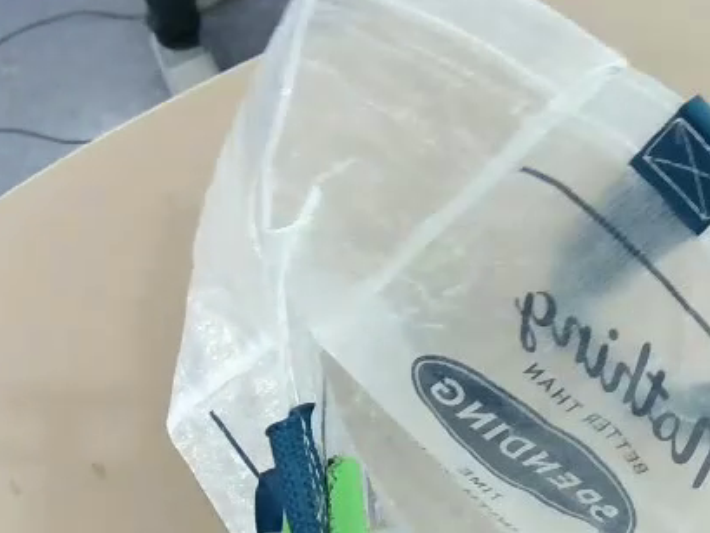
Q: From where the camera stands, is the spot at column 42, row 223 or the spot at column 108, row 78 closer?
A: the spot at column 42, row 223
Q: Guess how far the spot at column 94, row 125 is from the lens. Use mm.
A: 1339 mm
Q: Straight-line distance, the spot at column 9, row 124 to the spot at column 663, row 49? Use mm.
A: 1341 mm
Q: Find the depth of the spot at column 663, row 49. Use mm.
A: 537 mm
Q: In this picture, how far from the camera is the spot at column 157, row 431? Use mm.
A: 366 mm
